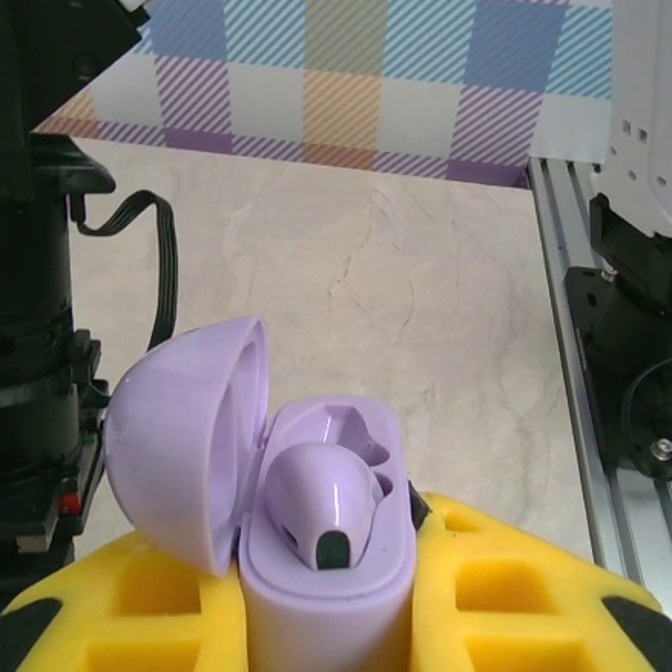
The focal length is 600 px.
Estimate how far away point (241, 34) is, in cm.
65.8
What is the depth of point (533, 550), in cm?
7.2
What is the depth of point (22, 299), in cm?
18.8
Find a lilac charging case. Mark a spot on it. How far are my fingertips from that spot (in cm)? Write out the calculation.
Where the fingertips would meet: pixel (330, 533), depth ≈ 9.3 cm
Lilac charging case: pixel (329, 623), depth ≈ 6.0 cm
Ahead = object depth − fingertip depth = 6.0 − 9.3 = -3.3 cm
Right of the fingertips ≈ 0.0 cm
Down from the fingertips ≈ -0.4 cm
Straight-line distance = √(ahead² + right² + down²) = √((-3.3)² + 0.0² + (-0.4)²) = 3.3 cm
